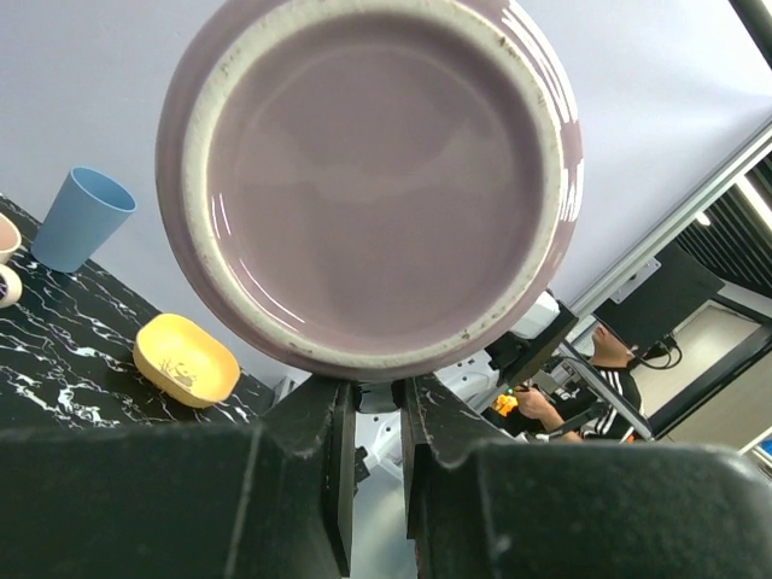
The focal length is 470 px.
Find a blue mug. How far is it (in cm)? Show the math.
Location: (92, 205)
Endpoints: (55, 269), (109, 179)
Span in pixels = √((109 − 55)² + (269 − 179)²) = 105 px
Real span ≈ 14.1 cm
Depth = focal length × real span / span in pixels = 470 × 14.1 / 105 = 63.1 cm
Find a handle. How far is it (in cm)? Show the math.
Location: (9, 276)
Endpoints: (11, 269), (11, 304)
Span in pixels = 304 − 269 = 35 px
Real span ≈ 3.4 cm
Depth = focal length × real span / span in pixels = 470 × 3.4 / 35 = 45.7 cm
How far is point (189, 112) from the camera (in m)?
0.080
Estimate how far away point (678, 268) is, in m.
0.923
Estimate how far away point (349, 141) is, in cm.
8.5
